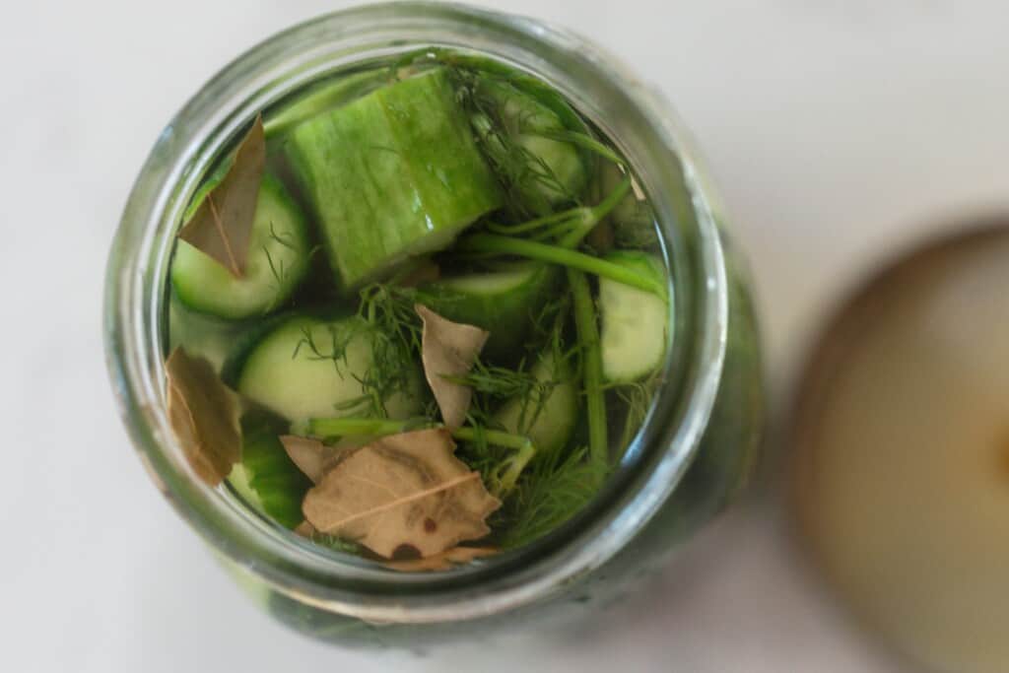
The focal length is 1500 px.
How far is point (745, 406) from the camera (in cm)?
25.0
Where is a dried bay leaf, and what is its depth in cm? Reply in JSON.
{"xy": [403, 497], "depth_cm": 21.5}
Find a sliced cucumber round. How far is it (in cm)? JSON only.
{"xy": [324, 370], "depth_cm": 21.7}
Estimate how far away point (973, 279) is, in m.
0.284
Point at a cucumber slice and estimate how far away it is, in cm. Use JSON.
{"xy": [391, 175], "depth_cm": 21.9}
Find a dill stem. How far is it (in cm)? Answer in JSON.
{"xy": [557, 259], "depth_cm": 21.7}
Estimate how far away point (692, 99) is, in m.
0.280
